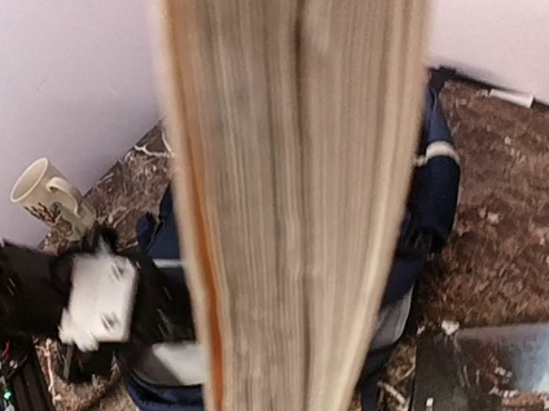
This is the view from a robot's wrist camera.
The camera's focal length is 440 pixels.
Input: I'm checking: the surface at (3, 168) further than 30 centimetres from the camera? True or false?
Output: true
Input: If I'm looking through this camera, how far away is the surface at (481, 128)? Round it. Spell it out.
Output: forty-nine centimetres
Input: So how much further back is the surface at (470, 168) than the surface at (128, 282), then? Round it. Spell it out.
Output: twenty-seven centimetres
Input: Work out how far the surface at (484, 367) is from the camera's viewpoint. Round it. Spell it out.
Output: thirty-one centimetres
Input: Tell me the distance from the camera to the surface at (171, 306). Round it. Spell it out.
Output: nineteen centimetres
Input: Depth of the surface at (474, 381) from the viewer? Round it. Spell it out.
Output: thirty-one centimetres
